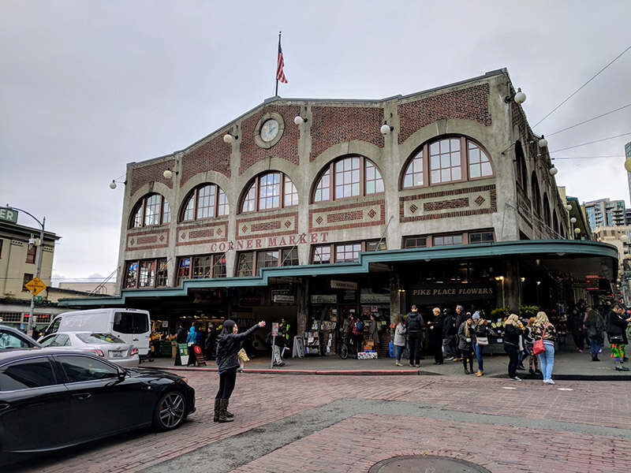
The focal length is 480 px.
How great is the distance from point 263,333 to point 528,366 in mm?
16050

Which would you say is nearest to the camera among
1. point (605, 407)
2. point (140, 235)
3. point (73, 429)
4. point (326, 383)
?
point (73, 429)

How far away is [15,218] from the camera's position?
44.4m

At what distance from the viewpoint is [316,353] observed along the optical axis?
2000cm

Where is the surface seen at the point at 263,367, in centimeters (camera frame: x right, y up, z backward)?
(-183, -459, -1666)

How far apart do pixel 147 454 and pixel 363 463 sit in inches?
112

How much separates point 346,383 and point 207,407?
167 inches

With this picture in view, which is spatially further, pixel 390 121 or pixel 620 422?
pixel 390 121

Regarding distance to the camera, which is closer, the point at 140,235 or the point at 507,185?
the point at 507,185

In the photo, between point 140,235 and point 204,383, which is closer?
point 204,383

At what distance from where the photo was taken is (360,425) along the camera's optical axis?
7.36m

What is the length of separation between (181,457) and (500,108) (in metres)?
16.1

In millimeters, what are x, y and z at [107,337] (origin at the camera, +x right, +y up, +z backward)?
(-6685, -3260, -15320)

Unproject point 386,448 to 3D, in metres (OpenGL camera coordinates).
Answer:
(0.90, -2.70, -6.06)

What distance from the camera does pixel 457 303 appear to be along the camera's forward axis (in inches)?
695

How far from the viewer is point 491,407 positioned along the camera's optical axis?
8492 mm

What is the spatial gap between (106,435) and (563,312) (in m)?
26.3

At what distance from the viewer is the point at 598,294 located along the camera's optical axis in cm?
4353

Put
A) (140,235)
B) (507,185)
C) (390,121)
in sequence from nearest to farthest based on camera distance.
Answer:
(507,185), (390,121), (140,235)

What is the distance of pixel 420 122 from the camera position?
1914 centimetres

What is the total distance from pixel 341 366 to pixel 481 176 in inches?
341

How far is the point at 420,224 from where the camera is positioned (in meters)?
18.4

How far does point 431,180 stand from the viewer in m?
18.6
